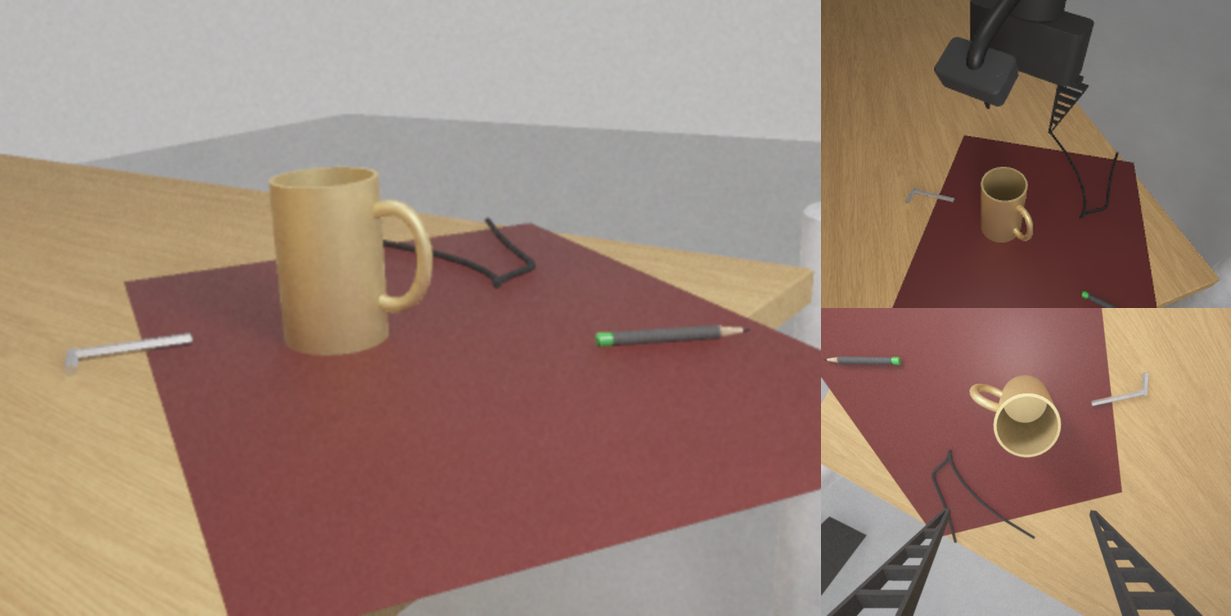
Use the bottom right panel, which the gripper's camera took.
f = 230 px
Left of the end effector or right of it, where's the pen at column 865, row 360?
left
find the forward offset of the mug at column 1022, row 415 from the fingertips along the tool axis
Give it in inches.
9.0
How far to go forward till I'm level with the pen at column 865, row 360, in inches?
8.6
